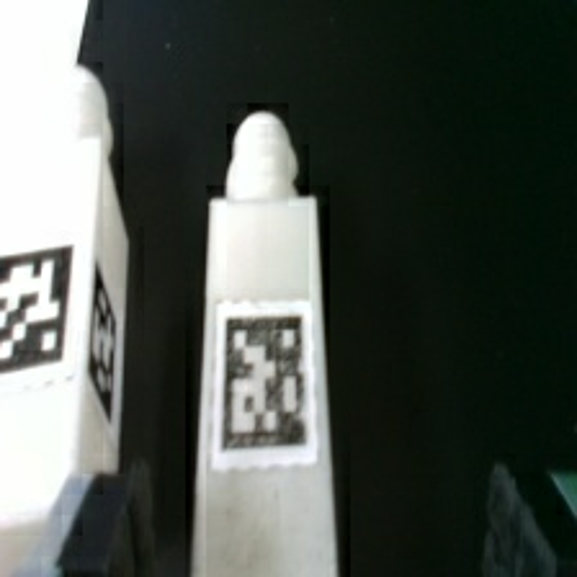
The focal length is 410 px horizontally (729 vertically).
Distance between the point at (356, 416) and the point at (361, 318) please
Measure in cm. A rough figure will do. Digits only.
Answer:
2
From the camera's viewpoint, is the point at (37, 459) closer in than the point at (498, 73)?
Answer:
Yep
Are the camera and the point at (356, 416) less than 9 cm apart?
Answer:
Nope
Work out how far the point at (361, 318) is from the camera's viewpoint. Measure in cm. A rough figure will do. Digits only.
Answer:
14
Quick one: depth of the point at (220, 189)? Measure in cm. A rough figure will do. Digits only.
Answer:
15
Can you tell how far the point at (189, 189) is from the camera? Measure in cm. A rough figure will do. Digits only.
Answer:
15
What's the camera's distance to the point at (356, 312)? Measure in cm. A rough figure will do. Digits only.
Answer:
14
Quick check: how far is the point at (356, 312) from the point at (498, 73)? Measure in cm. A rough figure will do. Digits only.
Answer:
10
